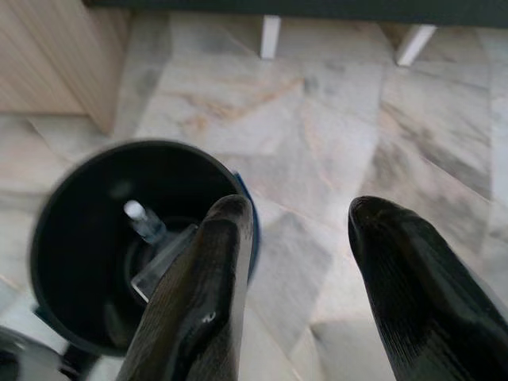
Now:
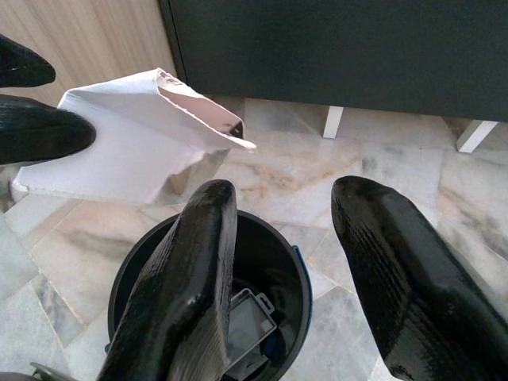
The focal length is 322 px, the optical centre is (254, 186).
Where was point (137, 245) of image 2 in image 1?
[54, 194]
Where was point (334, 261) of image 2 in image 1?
[282, 187]
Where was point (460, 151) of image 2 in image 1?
[399, 64]
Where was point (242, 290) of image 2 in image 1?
[189, 228]
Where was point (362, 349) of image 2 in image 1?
[313, 266]
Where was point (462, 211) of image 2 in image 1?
[401, 125]
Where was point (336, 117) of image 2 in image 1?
[273, 35]
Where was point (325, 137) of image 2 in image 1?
[263, 58]
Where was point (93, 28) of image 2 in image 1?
out of view
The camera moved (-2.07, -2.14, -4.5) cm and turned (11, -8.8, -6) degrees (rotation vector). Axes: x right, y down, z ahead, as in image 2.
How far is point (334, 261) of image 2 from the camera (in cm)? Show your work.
In image 1: (282, 187)
Lens distortion: small
With the camera's turn undone = (282, 187) rotated by (-11, 8.8, 6) degrees = (330, 256)
Disparity in y = 256 - 261 = -5 px, too small to triangulate
Estimated depth ≈ 77.9 cm
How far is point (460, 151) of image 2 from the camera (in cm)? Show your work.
In image 1: (399, 64)
Lens distortion: small
With the camera's turn undone = (399, 64) rotated by (-11, 8.8, 6) degrees = (464, 142)
Disparity in y = 142 - 151 = -9 px, too small to triangulate
Estimated depth ≈ 92.7 cm
